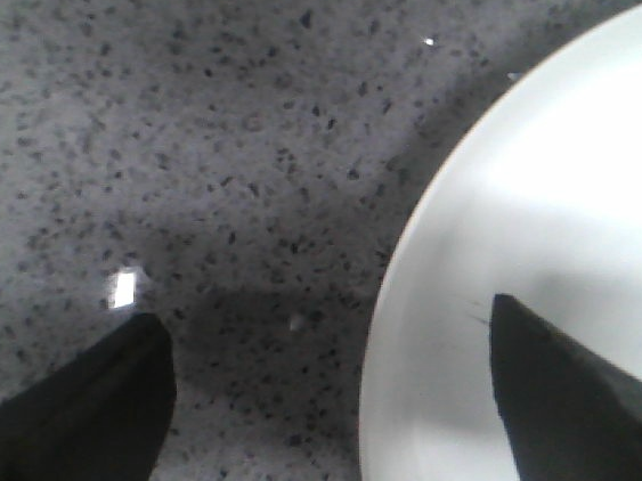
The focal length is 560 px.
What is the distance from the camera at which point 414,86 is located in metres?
0.131

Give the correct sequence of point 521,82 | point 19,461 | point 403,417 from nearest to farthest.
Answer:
point 19,461 < point 521,82 < point 403,417

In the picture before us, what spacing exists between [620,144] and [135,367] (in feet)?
0.386

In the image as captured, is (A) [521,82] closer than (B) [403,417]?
Yes

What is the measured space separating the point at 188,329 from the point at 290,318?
0.079 ft

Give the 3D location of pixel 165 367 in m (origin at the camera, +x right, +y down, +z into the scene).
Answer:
(-0.029, 0.024, 0.106)

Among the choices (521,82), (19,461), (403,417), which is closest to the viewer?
(19,461)

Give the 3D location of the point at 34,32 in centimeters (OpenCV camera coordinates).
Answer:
(-6.5, -4.7, 12.7)

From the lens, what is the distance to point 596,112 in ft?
0.421

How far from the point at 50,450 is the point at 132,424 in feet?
0.075

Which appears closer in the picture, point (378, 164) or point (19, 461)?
point (19, 461)

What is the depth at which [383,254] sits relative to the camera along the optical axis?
13.5cm

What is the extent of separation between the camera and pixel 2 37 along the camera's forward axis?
0.127m

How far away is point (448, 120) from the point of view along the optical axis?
13.2 centimetres

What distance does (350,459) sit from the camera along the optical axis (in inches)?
5.47

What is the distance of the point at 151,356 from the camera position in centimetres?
10.0

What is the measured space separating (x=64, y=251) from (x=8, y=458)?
2.94 inches

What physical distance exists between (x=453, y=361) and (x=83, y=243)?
0.302ft

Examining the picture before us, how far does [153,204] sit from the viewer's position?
0.430 feet

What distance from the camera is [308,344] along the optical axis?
0.135m

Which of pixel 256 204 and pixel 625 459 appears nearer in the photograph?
pixel 625 459

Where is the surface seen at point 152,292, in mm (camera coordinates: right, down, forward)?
(-40, 12, 133)
